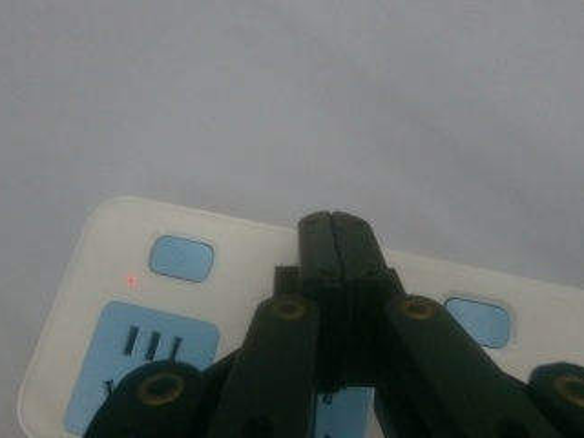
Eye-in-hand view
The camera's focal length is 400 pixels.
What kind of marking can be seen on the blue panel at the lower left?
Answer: It has a row of dark, narrow slots.
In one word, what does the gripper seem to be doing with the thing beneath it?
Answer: Reaching
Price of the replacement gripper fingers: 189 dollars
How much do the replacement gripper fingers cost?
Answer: The replacement gripper fingers cost 189 dollars.
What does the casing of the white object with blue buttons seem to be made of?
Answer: The casing seems to be made of plastic.
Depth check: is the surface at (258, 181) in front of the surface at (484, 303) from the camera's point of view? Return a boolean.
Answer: false
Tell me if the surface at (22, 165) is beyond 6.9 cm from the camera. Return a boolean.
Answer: true
